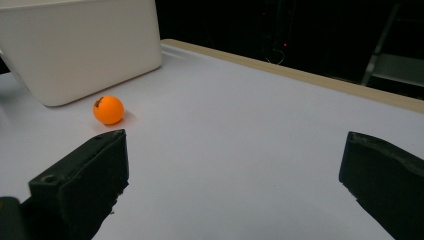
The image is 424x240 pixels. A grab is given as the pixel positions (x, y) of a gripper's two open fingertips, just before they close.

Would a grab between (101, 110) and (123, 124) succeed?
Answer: Yes

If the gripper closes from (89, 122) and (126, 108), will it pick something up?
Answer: Yes

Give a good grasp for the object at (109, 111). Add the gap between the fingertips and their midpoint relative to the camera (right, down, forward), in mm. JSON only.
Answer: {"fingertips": [[87, 133], [131, 104]], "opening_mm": 79, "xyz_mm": [-143, -3, 310]}

